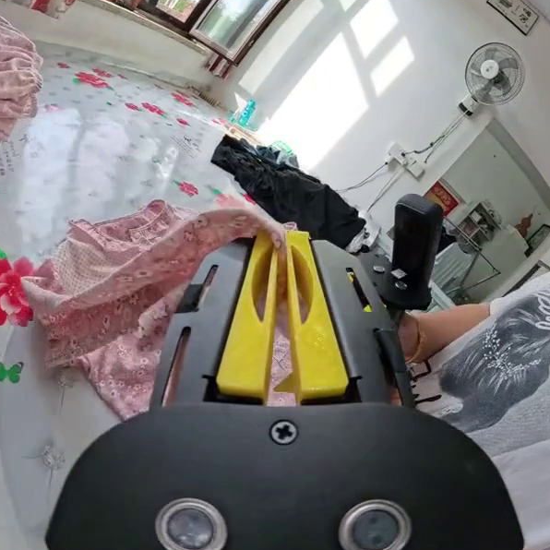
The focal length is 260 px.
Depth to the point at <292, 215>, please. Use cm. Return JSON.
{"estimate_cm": 106.1}
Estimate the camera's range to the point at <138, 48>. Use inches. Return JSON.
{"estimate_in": 45.2}
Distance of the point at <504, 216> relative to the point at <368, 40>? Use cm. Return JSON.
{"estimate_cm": 194.2}
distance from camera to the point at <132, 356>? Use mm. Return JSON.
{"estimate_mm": 346}
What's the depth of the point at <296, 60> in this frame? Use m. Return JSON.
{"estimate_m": 1.574}
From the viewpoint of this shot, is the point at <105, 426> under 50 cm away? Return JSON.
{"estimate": true}
